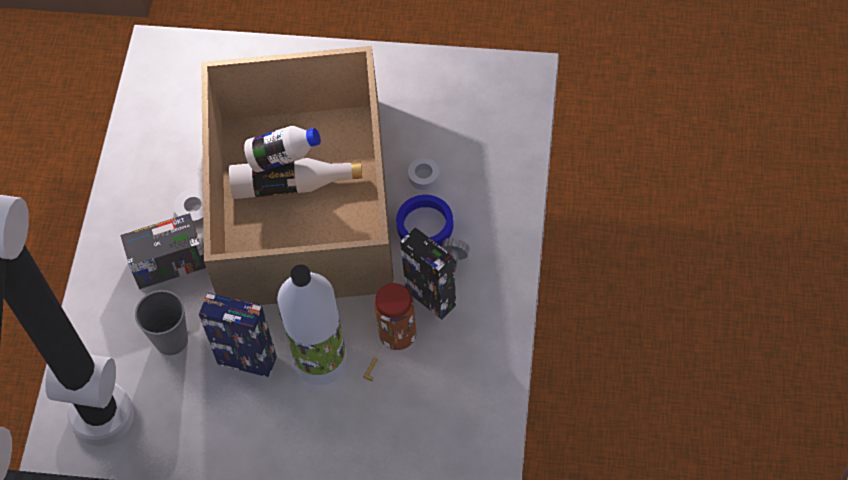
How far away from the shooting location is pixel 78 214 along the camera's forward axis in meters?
3.554

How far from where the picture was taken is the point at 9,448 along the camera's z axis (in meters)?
1.999

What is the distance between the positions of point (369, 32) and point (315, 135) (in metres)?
1.208

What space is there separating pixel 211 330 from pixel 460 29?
5.065 feet

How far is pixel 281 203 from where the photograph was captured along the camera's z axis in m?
2.717

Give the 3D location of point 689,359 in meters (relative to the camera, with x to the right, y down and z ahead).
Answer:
(0.575, 0.259, 3.307)

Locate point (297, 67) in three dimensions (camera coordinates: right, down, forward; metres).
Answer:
(-0.223, -0.304, 2.691)

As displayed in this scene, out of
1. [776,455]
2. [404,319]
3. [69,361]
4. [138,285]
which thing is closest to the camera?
[69,361]

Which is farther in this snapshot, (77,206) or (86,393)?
(77,206)

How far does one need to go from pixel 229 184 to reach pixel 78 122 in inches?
42.29

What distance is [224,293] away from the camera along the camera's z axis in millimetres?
2574

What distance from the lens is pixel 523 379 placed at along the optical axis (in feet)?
8.306

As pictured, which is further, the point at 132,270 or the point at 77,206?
the point at 77,206

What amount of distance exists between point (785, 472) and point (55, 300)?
1.673 meters

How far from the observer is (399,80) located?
9.323 feet

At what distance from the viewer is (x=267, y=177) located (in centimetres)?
267.8

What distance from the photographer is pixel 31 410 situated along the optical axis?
3313mm
